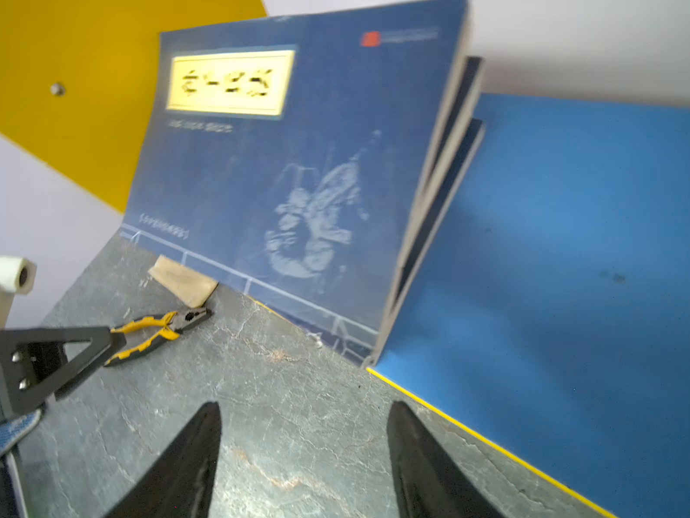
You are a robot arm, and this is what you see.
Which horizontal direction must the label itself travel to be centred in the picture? Right.
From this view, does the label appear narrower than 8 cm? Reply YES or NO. YES.
